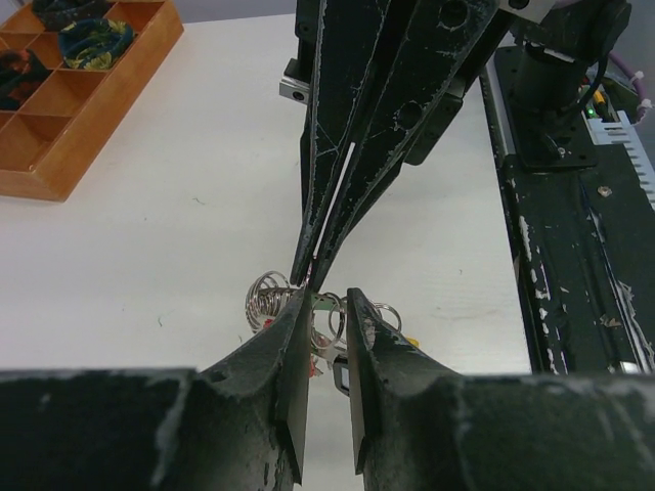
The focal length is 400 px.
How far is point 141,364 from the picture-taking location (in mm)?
331

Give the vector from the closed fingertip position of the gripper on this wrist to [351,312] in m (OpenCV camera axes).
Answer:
(0.008, 0.001, -0.029)

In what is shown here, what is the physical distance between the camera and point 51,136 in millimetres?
489

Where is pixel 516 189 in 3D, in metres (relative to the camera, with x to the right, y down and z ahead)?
(0.174, -0.052, 0.379)

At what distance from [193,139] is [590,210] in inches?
16.77

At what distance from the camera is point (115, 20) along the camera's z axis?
1.913ft

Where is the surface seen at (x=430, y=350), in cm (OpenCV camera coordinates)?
(7.5, 8.2, 31.0)

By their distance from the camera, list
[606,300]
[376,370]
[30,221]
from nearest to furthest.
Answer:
[376,370] → [606,300] → [30,221]

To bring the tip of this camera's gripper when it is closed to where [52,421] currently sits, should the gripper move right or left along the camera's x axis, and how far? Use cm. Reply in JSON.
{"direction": "left", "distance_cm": 2.0}

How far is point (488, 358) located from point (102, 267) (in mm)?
361

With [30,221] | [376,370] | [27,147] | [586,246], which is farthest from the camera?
[27,147]

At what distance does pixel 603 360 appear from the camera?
288 mm

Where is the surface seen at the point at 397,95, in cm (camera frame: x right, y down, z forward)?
(2.1, -4.8, 12.9)

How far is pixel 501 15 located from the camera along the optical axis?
13.1cm

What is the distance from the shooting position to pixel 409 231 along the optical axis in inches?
14.57

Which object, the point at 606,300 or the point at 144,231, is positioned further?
the point at 144,231

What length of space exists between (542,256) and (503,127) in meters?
0.157

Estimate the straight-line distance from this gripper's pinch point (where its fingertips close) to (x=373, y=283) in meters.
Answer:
0.200

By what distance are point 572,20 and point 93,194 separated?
0.496 metres

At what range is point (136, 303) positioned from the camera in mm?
364

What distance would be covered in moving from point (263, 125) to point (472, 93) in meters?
0.248

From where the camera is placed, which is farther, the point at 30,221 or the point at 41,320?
the point at 30,221

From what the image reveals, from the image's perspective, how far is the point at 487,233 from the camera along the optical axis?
1.181ft

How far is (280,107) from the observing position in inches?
19.24

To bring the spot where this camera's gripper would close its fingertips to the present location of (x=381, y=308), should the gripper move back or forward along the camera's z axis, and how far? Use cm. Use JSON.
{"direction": "forward", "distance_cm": 18.1}

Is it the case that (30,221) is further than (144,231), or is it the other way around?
(30,221)

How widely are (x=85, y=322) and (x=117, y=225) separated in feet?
0.356
